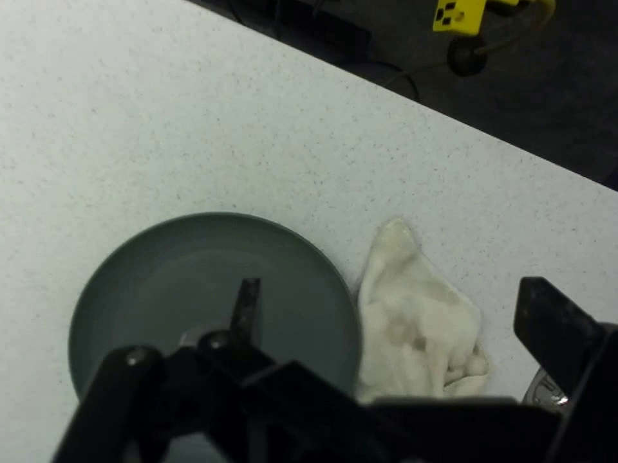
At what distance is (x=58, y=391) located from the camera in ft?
1.424

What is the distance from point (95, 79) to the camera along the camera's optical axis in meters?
0.389

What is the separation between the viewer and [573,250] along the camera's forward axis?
47.3cm

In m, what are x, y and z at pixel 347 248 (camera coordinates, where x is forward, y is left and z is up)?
(0.444, -0.036, -0.016)

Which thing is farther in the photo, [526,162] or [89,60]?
[526,162]

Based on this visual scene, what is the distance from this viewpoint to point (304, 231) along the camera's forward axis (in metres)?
0.436

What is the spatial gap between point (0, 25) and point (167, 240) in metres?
0.216

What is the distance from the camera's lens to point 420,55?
1.296 meters

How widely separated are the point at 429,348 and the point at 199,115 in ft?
0.970

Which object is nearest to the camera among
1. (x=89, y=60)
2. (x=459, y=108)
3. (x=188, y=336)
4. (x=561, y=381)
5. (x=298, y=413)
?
(x=298, y=413)

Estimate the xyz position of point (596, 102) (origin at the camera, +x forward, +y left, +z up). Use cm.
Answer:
(136.6, -81.4, 36.6)

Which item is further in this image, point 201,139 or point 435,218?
point 435,218

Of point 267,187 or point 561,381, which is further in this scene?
point 267,187

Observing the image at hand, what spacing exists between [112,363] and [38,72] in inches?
14.42

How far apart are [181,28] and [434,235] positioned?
290 millimetres

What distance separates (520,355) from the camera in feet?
1.598

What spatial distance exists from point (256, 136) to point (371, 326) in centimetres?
20.1

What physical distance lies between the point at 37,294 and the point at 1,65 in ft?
0.639

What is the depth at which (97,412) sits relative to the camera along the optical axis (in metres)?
0.090

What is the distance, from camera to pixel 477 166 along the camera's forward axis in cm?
44.5

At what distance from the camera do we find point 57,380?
43.2 centimetres

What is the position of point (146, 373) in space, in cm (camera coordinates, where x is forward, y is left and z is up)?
(10.1, 3.5, -3.1)

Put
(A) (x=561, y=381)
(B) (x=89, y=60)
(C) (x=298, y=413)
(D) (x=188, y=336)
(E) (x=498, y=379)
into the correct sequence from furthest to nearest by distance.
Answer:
(E) (x=498, y=379) → (D) (x=188, y=336) → (B) (x=89, y=60) → (A) (x=561, y=381) → (C) (x=298, y=413)
